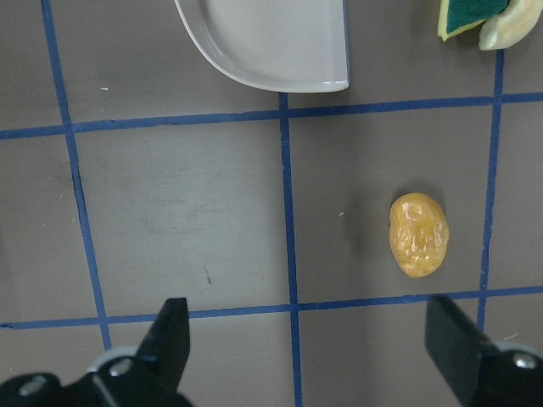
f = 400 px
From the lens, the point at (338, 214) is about 0.469 m away.
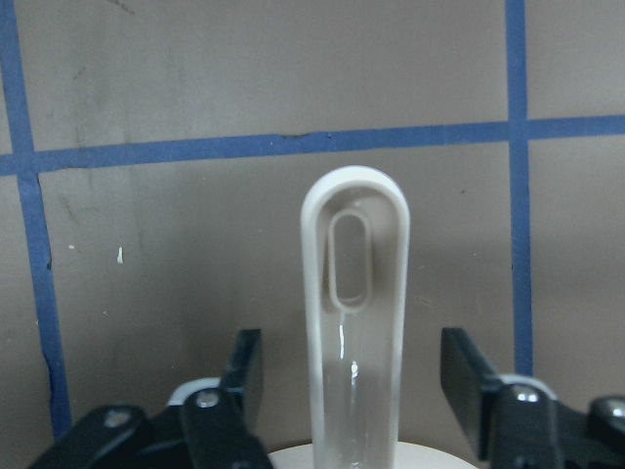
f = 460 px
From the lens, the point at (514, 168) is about 0.228 m away.
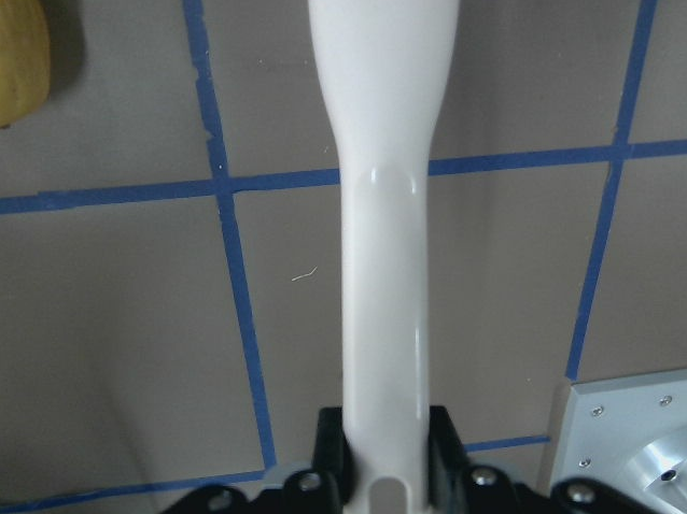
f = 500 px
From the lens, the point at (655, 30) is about 0.280 m away.
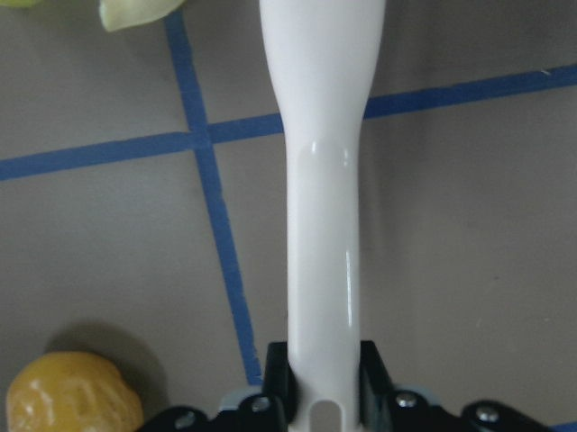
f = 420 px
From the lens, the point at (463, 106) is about 0.211 m away.
